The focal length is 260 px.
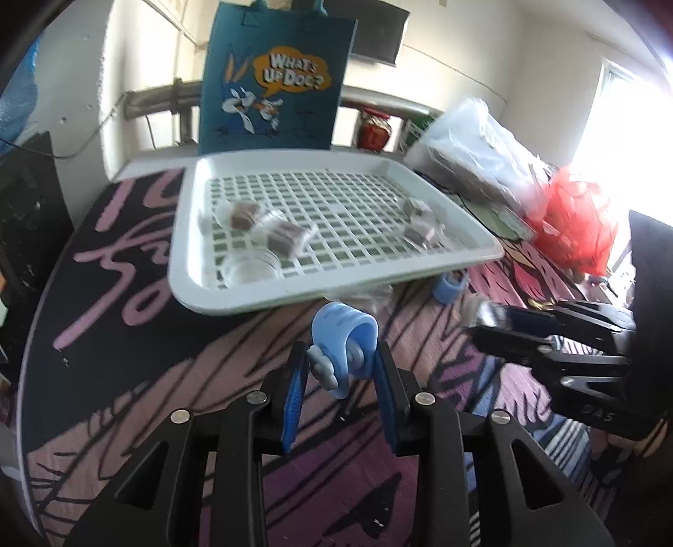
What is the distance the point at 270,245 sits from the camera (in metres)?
0.182

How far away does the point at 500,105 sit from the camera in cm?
163.2

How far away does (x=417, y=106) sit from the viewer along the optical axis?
1.792 ft

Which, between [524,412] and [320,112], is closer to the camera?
[524,412]

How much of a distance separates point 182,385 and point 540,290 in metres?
0.396

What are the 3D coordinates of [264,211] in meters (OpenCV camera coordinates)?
(-0.064, -0.062, 0.213)

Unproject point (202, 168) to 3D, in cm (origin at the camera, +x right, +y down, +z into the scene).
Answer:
(-16.1, -13.6, 25.7)

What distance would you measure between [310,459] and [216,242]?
0.173m

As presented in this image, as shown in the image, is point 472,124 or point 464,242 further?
point 472,124

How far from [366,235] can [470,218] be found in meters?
0.145

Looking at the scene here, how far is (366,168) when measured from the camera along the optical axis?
1.215 ft

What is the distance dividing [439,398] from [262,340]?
0.113 m

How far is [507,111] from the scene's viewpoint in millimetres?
1625

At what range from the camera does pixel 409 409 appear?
7.5cm

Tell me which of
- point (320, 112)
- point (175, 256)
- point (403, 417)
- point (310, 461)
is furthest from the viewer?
point (320, 112)

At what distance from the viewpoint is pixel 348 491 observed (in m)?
0.099

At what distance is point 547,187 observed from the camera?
34.0cm

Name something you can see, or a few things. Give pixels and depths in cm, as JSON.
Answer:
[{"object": "patterned bench", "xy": [126, 336], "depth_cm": 12.7}, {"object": "pale blue plastic clip", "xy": [344, 342], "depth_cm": 10.0}, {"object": "white tray", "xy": [421, 274], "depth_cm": 18.0}]
